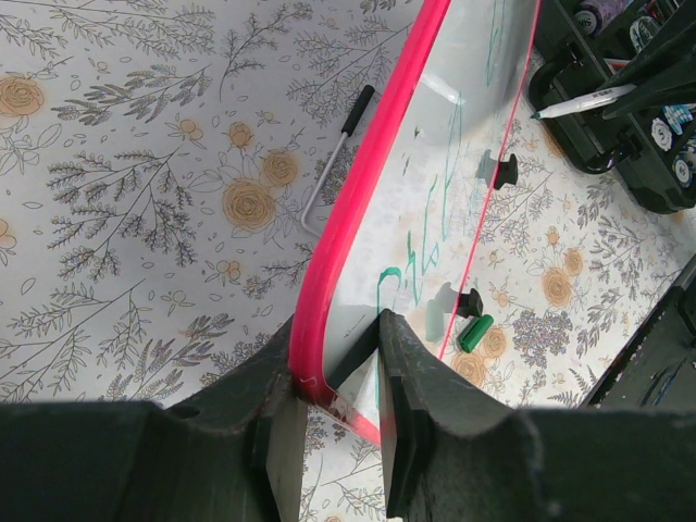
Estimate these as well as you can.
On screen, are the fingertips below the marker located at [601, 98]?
yes
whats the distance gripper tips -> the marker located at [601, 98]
285 millimetres
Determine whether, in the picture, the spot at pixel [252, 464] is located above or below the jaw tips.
below
